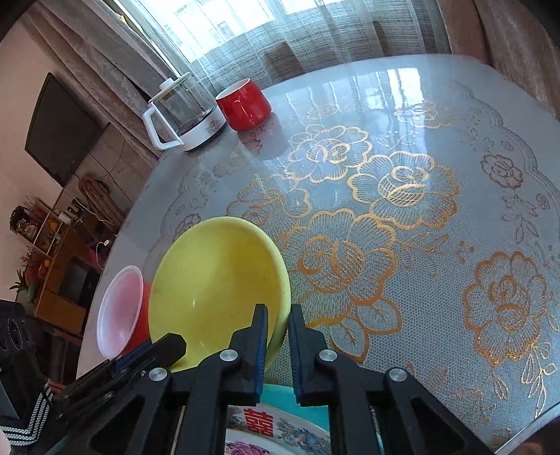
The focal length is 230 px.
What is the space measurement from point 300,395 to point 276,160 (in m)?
0.297

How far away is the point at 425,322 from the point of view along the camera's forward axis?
12.7cm

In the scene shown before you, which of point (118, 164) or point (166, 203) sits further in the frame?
point (118, 164)

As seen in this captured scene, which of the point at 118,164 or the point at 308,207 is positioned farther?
the point at 118,164

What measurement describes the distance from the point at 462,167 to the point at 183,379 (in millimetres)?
281

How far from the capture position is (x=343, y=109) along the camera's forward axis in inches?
13.02

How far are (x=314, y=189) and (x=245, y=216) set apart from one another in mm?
87

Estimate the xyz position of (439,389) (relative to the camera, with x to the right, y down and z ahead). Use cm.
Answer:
(10.7, 10.2, 9.4)

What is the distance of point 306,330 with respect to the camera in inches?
3.59

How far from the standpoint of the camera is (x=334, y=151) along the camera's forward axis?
274 millimetres

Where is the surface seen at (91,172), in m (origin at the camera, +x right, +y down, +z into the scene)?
(-1.395, -0.453, 1.257)

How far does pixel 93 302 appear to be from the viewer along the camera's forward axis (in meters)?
0.356

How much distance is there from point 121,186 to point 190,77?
1.347 meters

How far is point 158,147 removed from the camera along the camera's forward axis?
43.4 centimetres

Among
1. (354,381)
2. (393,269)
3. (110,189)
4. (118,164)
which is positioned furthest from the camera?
(110,189)

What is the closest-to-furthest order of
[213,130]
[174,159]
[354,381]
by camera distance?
[354,381] < [213,130] < [174,159]

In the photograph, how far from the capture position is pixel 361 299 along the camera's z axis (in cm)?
15.9

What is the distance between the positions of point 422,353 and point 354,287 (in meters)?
0.075

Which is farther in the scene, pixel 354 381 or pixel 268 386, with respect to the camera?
pixel 268 386

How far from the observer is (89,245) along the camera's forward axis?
1.788 metres

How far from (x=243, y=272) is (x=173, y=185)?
360 mm

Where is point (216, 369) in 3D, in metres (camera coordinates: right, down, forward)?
(-0.022, 0.048, 0.065)

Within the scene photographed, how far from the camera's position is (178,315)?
157 mm
